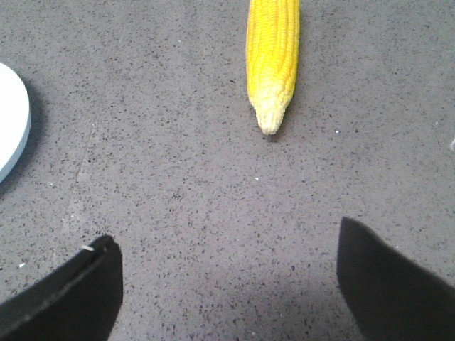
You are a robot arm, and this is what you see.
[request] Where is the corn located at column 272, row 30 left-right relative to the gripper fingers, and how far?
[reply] 3.8 centimeters to the right, approximately.
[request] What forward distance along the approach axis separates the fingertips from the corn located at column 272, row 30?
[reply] Estimated 24.5 centimeters.
